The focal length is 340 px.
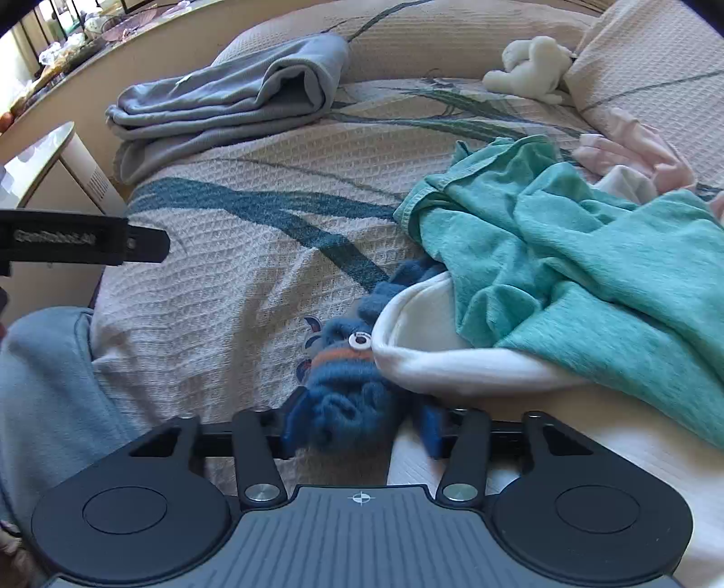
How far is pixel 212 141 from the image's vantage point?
0.280 m

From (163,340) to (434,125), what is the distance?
0.922 ft

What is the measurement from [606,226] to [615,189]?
72mm

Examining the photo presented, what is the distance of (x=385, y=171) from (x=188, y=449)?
251 millimetres

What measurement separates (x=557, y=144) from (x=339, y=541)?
35.8cm

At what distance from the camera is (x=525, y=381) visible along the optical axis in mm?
107

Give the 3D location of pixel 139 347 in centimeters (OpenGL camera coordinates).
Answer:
(-16.0, -2.4, -20.1)

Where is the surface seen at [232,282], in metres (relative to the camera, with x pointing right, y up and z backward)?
(-0.090, 0.021, -0.217)

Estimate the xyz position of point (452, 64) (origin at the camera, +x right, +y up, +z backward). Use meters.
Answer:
(0.116, 0.333, -0.351)

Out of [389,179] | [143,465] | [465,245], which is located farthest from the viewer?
[389,179]

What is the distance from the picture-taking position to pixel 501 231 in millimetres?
179

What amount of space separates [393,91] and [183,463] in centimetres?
39.7

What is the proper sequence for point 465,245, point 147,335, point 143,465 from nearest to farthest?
1. point 143,465
2. point 465,245
3. point 147,335

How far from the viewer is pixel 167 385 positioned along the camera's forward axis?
0.631ft

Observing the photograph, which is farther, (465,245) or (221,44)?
(221,44)

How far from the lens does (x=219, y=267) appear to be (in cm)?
22.4

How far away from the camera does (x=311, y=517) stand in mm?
51

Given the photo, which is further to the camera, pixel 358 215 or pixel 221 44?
pixel 221 44

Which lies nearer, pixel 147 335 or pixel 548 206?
pixel 548 206

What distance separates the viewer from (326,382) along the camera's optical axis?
0.127 metres

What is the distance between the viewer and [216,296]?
21.3cm

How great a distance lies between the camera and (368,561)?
4.2 cm

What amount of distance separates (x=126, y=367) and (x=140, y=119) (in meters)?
0.292
